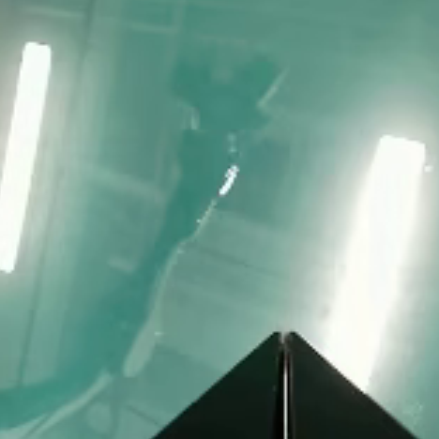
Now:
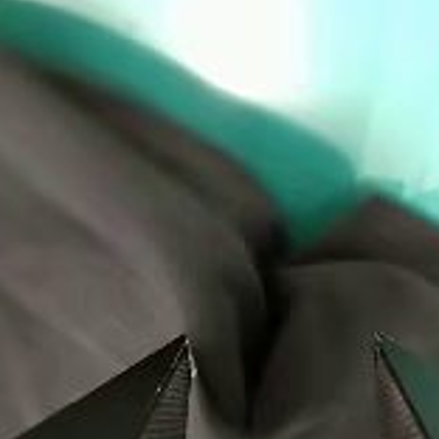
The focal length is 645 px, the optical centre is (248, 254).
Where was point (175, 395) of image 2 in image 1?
on the gripper
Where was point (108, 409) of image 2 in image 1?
on the gripper
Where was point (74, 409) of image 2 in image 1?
on the gripper
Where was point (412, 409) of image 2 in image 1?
on the gripper
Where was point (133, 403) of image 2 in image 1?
on the gripper
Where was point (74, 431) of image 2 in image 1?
on the gripper
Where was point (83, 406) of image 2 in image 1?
on the gripper
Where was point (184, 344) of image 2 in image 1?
on the gripper
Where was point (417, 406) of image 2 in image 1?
on the gripper
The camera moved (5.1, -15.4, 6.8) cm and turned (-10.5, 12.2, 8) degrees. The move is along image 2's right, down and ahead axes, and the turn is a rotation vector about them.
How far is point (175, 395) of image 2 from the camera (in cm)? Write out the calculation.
Same point in image 1: it moves with the camera, so can't triangulate
Depth ≈ 14.2 cm
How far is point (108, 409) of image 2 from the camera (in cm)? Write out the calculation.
Same point in image 1: it moves with the camera, so can't triangulate
Depth ≈ 11.9 cm
